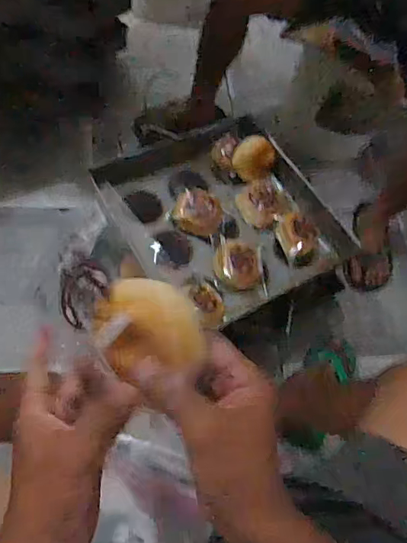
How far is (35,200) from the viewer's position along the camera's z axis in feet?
3.750

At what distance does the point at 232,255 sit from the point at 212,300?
0.357 feet

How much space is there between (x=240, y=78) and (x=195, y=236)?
0.780m

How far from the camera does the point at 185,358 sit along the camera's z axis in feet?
1.097

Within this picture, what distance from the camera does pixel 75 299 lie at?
1.206ft

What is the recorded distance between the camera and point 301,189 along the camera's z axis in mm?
1056

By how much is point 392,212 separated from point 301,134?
377 millimetres

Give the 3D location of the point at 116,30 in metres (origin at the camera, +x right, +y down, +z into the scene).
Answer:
(-0.239, -0.660, 1.258)

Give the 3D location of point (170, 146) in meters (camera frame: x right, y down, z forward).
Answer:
(-0.079, -0.297, 1.100)

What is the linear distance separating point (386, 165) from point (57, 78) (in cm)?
88.7

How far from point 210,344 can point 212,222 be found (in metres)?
0.641

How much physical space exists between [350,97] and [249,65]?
0.378 metres

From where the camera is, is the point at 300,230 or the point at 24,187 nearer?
the point at 300,230

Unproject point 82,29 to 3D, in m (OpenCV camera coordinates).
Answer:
(-0.319, -0.639, 1.206)

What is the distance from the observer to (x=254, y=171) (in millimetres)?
1028

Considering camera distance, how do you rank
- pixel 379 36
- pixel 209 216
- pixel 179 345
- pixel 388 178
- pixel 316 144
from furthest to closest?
pixel 316 144 > pixel 388 178 > pixel 379 36 > pixel 209 216 > pixel 179 345

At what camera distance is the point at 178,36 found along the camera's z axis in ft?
4.965

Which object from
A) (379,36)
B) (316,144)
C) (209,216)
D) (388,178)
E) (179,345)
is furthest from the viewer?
(316,144)

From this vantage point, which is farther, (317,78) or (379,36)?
(317,78)

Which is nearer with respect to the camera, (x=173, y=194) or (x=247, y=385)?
(x=247, y=385)

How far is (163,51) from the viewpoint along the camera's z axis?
148.4 centimetres

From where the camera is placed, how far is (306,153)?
142.7 cm

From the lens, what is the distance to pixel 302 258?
984 mm
